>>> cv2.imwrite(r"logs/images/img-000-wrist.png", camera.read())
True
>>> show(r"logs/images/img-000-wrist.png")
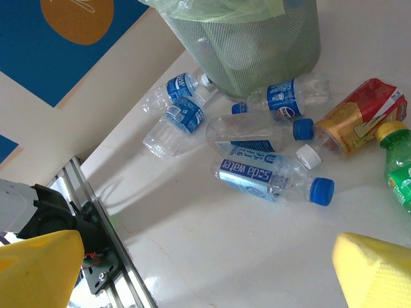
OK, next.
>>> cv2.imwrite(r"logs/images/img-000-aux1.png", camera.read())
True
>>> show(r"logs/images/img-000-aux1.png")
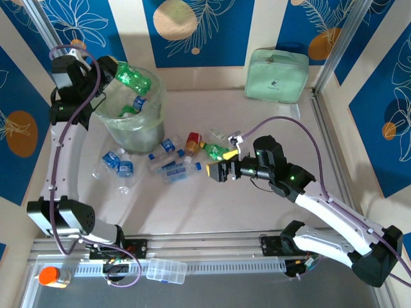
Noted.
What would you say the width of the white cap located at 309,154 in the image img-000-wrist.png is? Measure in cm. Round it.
2
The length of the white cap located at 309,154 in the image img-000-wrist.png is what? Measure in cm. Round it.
3
